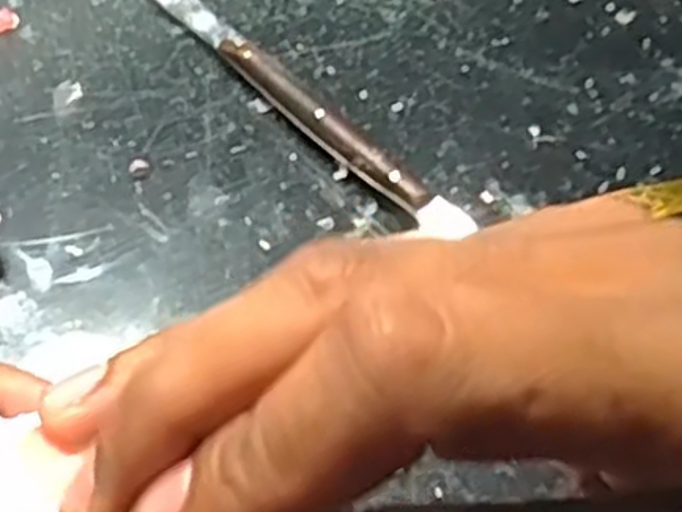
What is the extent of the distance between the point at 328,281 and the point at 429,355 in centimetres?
2.5

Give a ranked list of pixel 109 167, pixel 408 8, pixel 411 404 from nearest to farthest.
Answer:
pixel 411 404, pixel 109 167, pixel 408 8

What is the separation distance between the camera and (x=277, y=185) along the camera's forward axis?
30.1cm

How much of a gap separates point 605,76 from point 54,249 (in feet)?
0.638

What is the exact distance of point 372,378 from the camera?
0.117m

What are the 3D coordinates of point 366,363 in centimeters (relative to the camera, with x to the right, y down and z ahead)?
(0.3, 1.2, 11.8)

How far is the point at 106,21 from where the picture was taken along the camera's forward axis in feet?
1.086

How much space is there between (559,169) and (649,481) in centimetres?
19.8

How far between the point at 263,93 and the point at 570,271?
0.628 feet

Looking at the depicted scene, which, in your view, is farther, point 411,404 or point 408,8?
point 408,8

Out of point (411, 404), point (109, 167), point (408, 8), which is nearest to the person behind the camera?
point (411, 404)

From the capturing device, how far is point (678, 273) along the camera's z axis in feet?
0.465

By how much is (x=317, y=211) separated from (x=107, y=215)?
0.205ft

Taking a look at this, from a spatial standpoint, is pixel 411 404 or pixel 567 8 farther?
pixel 567 8

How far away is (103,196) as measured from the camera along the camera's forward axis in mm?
288

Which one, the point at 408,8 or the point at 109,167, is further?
the point at 408,8

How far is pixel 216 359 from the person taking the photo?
0.139 m

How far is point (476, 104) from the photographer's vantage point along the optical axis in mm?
330

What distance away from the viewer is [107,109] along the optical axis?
309 millimetres

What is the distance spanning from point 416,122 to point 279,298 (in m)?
0.193

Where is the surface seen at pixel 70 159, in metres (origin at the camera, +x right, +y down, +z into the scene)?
(-0.083, -0.029, 0.295)

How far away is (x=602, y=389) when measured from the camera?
122mm

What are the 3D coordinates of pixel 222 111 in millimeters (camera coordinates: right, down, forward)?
(-38, -47, 314)
